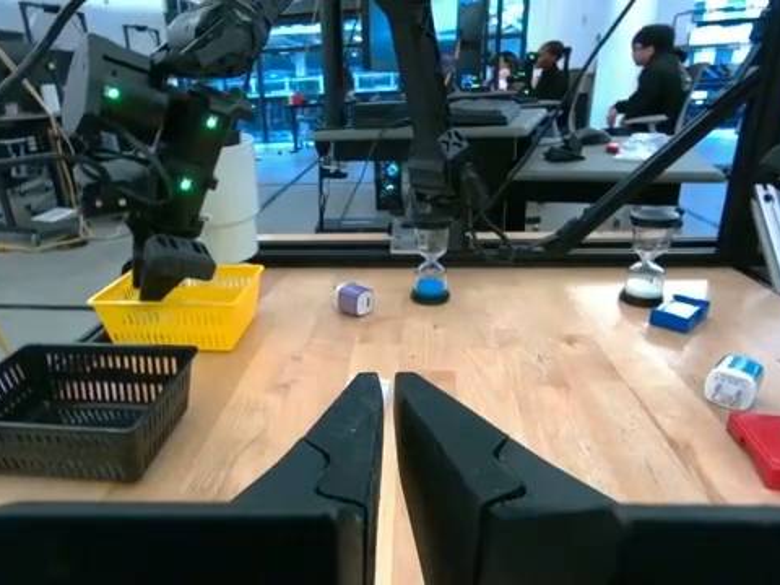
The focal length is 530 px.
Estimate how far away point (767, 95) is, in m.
0.58
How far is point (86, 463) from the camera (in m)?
0.34
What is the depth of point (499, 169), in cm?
101.8
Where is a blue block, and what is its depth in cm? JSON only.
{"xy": [678, 316], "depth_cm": 50.8}
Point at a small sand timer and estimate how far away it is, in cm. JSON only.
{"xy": [657, 221], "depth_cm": 53.9}
